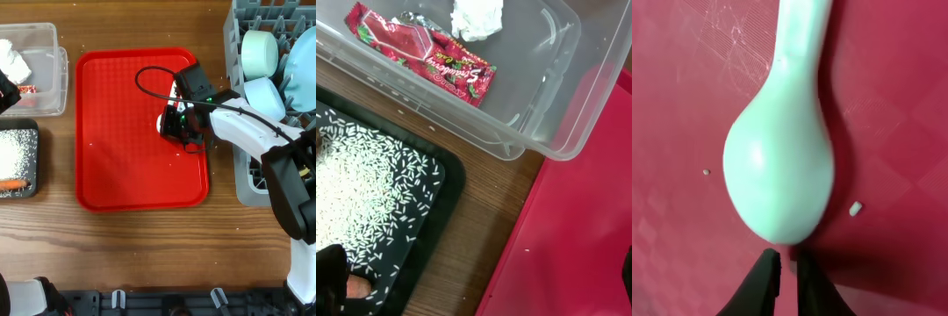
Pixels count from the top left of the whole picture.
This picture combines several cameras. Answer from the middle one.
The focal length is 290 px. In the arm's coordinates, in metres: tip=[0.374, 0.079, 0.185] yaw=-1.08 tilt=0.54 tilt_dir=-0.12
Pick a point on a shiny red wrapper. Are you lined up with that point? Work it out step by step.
Shiny red wrapper: pixel (426, 55)
Going straight down, the gripper lands at: (421, 188)
Gap right in the picture ≈ 0.002 m
Gap up in the picture ≈ 0.125 m
Picture right, in the arm's axes = (cos(yaw), sin(yaw)) = (cos(-1.08), sin(-1.08)) = (0.471, -0.882)
Picture up, in the arm's axes = (-sin(yaw), cos(yaw)) = (0.882, 0.471)
Move = gap right × picture right + gap up × picture up = 0.002 × (0.471, -0.882) + 0.125 × (0.882, 0.471) = (0.111, 0.057) m
Goal = tip + move = (0.374, 0.079) + (0.111, 0.057) = (0.485, 0.136) m
Distance to move = √(0.111² + 0.057²) = 0.125 m
Lined up (within 0.02 m)? 0.125 ≥ 0.02, so no
